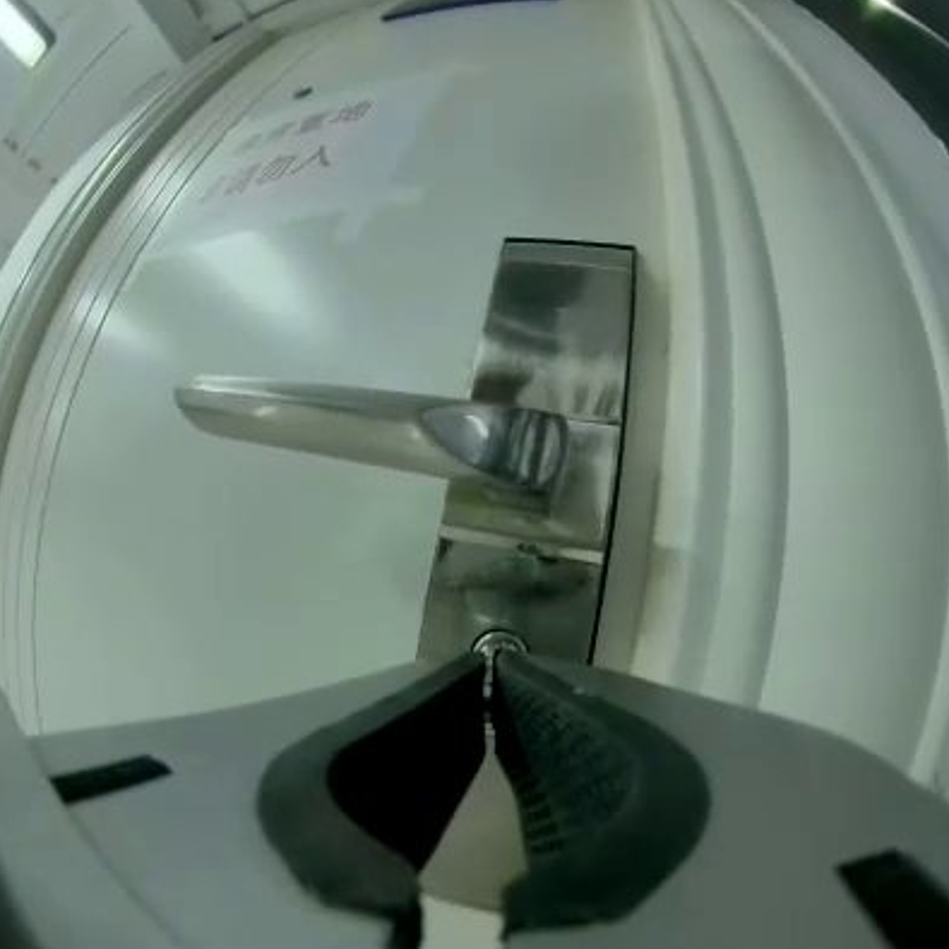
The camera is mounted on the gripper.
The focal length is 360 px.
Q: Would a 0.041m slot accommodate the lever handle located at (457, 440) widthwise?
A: Yes
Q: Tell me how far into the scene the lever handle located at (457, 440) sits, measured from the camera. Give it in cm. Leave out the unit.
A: 8.8
